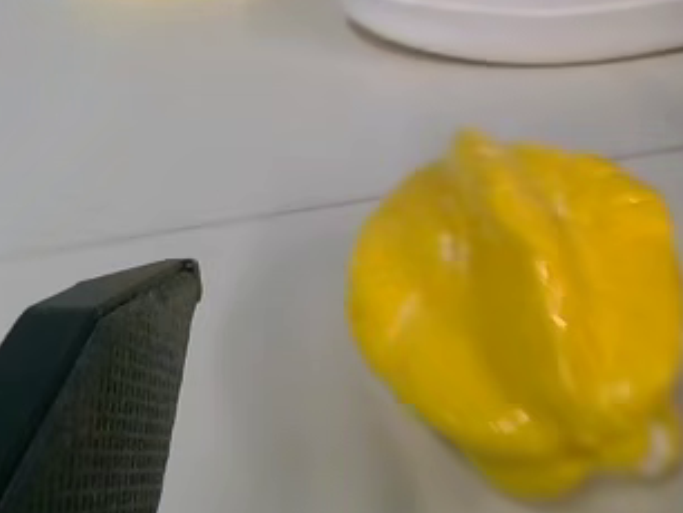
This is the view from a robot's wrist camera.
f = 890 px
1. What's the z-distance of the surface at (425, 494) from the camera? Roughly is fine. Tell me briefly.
About 180 mm from the camera.
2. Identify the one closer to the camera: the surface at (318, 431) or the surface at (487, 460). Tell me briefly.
The surface at (487, 460), by the look of it.
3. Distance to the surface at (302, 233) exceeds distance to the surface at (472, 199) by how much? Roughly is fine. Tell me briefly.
Roughly 80 mm.
